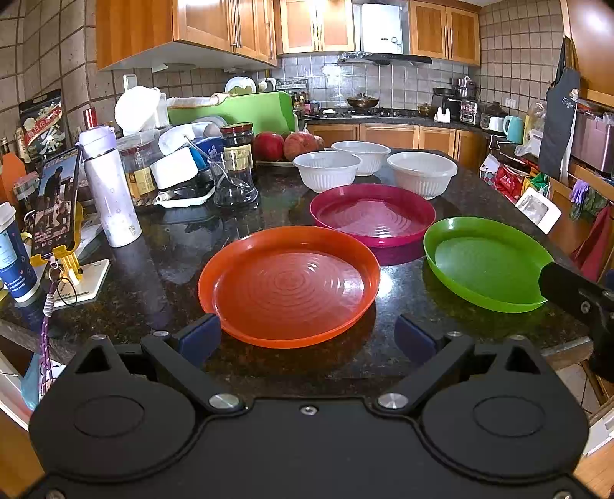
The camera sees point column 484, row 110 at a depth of 2.053 m.
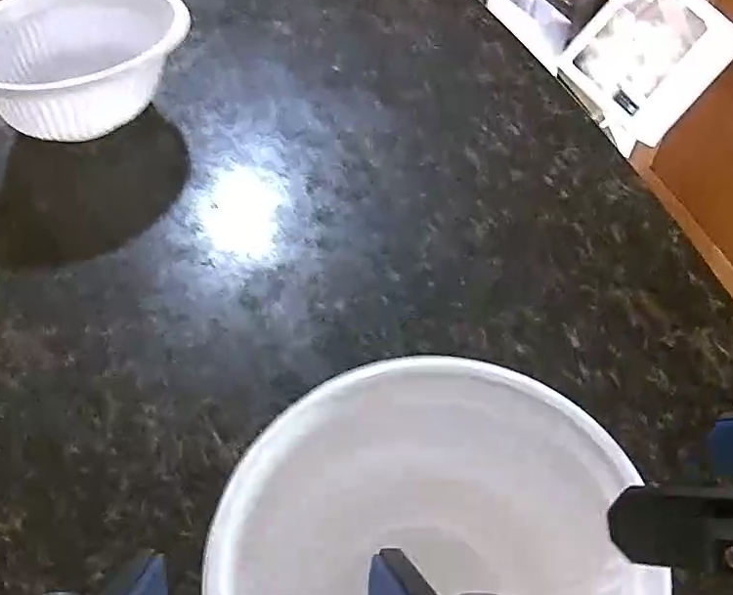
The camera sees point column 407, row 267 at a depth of 0.340 m.
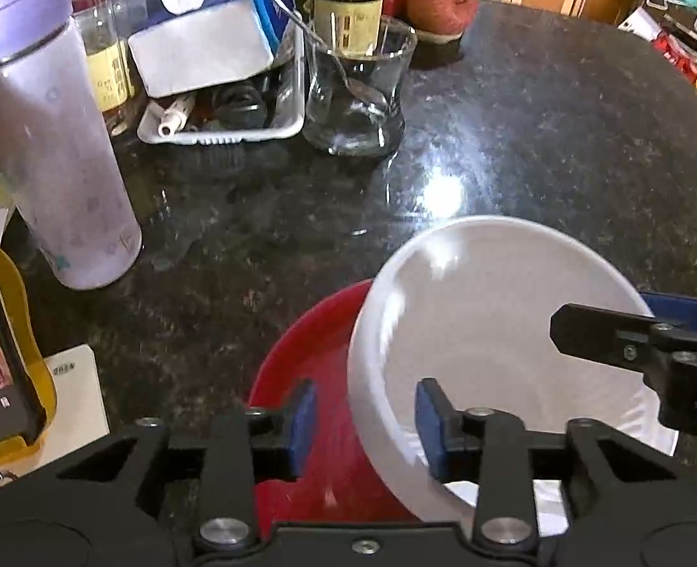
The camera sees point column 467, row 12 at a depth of 0.459 m.
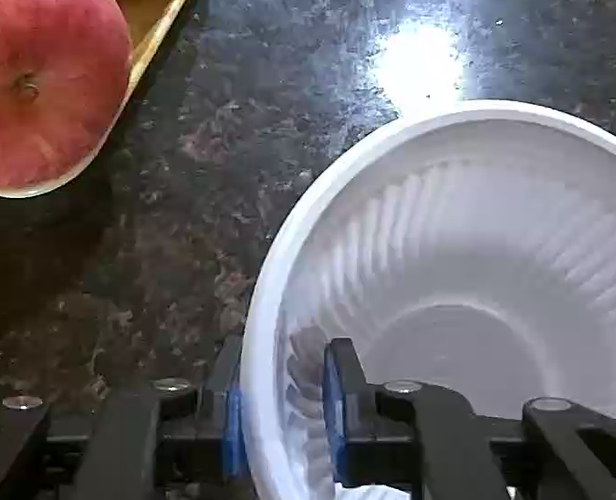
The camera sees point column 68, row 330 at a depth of 0.214 m.
